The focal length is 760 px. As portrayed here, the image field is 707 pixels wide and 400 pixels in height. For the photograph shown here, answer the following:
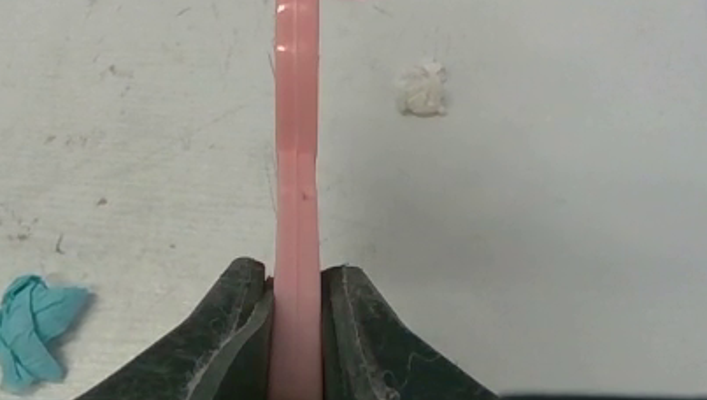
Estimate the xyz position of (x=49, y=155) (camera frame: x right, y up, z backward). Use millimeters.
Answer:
(-153, 23, -374)

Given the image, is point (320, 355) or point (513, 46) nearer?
point (320, 355)

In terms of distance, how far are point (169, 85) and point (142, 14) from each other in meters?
0.047

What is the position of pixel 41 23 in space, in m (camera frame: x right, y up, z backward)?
(-0.170, 0.096, -0.402)

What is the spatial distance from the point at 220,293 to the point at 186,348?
2.4 centimetres

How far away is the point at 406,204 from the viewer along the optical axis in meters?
0.373

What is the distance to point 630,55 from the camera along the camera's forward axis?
40.8cm

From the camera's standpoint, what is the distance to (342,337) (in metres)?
0.101

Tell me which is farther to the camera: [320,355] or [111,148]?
[111,148]

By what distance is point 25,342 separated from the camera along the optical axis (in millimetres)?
323

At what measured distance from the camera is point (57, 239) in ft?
1.178

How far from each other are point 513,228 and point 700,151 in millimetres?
106

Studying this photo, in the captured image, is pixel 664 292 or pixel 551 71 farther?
pixel 551 71

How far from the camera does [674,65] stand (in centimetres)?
40.7

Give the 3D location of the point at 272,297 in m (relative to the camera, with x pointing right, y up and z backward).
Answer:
(-0.013, -0.016, -0.124)

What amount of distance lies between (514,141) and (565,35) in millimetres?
70

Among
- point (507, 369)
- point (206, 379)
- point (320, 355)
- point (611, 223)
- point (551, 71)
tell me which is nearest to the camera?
point (206, 379)

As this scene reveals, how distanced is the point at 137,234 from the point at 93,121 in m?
0.066

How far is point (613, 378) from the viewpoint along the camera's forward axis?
34.7 cm

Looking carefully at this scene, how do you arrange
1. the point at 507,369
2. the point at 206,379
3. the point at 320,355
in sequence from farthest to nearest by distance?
the point at 507,369 → the point at 320,355 → the point at 206,379

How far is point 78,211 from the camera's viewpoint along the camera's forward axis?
36.4 centimetres

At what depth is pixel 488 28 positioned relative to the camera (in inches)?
16.18

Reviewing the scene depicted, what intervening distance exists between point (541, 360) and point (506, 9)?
0.616 ft
